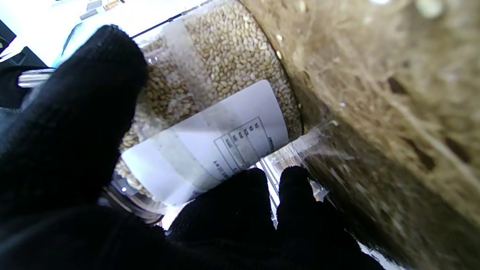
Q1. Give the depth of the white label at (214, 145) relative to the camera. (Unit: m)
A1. 0.096m

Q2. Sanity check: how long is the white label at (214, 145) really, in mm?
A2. 60mm

